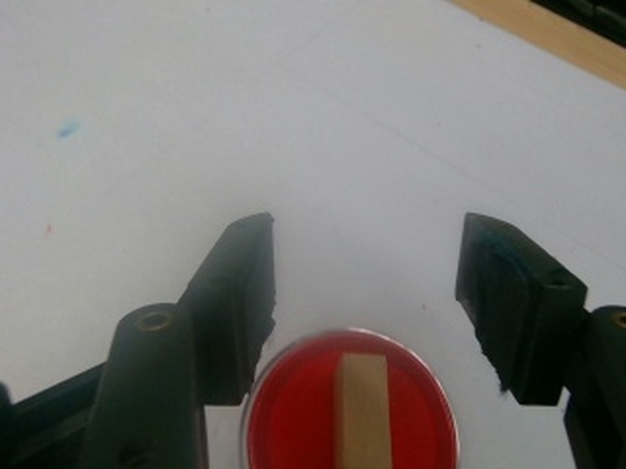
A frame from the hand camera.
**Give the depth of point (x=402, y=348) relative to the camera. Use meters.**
About 0.171 m.

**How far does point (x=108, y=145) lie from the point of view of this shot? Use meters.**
About 0.225 m.

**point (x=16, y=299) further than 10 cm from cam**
Yes.

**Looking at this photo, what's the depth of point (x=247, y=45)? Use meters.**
About 0.277 m.

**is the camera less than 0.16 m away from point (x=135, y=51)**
No.

